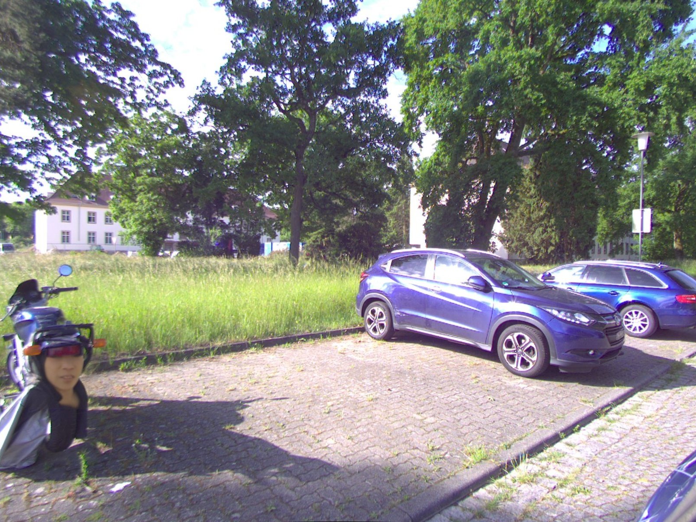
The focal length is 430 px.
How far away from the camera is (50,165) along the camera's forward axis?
78.6 feet

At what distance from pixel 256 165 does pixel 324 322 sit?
17353mm

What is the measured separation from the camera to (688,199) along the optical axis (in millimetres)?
47823

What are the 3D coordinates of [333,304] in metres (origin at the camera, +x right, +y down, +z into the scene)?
(-0.29, 0.86, 8.86)

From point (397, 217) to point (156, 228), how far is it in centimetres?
3731

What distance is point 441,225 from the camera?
93.3ft

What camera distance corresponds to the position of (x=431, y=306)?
262 inches

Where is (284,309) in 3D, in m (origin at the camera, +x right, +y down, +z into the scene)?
(-1.21, 0.89, 8.26)

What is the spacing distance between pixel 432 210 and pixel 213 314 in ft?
93.8

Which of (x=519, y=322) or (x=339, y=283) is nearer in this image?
(x=519, y=322)

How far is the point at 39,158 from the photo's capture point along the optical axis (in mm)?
23628

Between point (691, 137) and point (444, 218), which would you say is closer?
point (444, 218)

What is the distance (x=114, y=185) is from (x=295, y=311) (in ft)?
148

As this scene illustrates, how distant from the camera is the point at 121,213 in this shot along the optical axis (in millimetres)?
47153

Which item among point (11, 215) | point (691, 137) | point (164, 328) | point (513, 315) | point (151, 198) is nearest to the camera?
point (513, 315)

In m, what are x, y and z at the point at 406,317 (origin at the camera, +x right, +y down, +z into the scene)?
(0.95, 0.89, 7.07)

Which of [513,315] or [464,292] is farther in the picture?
[464,292]

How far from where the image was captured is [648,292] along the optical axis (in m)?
8.54

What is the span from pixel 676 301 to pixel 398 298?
5474 millimetres

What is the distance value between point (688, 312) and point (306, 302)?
7.12m

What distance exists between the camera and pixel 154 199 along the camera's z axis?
142 ft

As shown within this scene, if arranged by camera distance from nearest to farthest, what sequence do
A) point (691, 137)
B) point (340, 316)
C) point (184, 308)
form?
point (184, 308)
point (340, 316)
point (691, 137)

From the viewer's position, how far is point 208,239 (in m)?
43.9
